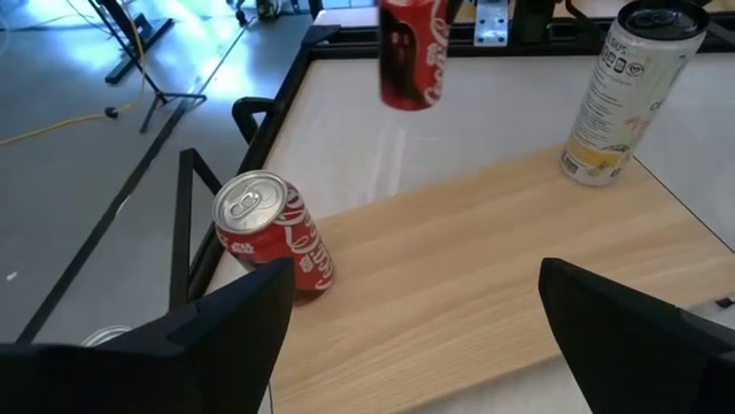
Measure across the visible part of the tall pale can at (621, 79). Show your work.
Physical size ≈ 5.7 cm
Edges: (596, 64), (661, 105)
Apparent size = √((661 - 596)² + (105 - 64)²) = 77 px
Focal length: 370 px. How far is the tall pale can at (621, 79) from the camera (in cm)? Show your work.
Distance = focal length · physical size / apparent size = 370 · 5.7 / 77 = 27.4 cm
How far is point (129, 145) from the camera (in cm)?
200.3
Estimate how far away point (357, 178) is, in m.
0.47
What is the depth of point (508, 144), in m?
0.47
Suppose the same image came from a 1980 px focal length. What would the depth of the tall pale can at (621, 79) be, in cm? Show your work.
Distance = focal length · physical size / apparent size = 1980 · 5.7 / 77 = 146.6 cm
